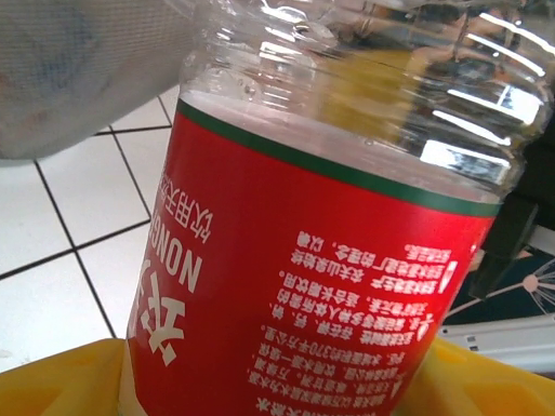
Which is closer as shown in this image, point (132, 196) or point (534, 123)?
point (534, 123)

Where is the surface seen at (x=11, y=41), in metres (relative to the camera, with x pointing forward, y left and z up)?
(0.206, 0.135, 0.085)

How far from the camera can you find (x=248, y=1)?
0.225ft

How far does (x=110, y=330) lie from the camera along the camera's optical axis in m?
0.353

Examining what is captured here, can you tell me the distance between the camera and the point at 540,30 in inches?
2.50

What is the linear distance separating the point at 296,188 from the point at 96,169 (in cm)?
38.6

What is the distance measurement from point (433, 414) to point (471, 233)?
1.22 inches

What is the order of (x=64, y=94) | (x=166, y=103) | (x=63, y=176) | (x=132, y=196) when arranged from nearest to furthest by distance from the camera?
1. (x=64, y=94)
2. (x=63, y=176)
3. (x=132, y=196)
4. (x=166, y=103)

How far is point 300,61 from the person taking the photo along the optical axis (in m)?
0.062

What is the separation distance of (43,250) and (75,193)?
6.3 centimetres

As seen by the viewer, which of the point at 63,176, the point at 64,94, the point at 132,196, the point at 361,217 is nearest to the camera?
the point at 361,217

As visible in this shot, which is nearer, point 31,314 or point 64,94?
point 64,94

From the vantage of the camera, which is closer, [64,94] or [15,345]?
[64,94]

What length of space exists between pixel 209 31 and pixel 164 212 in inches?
1.24

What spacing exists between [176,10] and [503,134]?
172 millimetres

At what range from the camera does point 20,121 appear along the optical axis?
266 millimetres

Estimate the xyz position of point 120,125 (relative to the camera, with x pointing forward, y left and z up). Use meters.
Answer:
(0.447, 0.168, 0.088)

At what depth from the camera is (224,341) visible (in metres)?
0.063

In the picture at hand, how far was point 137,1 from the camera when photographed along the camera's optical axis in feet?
0.623

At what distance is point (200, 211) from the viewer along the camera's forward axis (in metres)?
0.064

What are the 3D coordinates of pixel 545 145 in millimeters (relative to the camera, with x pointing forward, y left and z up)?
(158, -96, 23)

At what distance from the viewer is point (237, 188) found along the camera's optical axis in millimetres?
61
